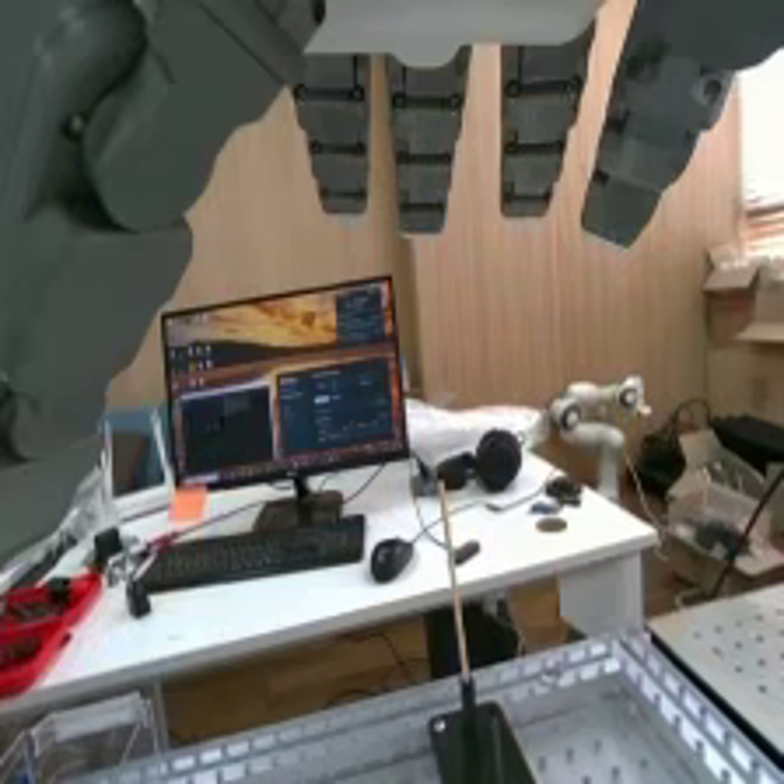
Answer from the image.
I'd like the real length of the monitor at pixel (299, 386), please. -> 20.8 inches
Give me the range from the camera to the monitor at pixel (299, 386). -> 43.5 inches
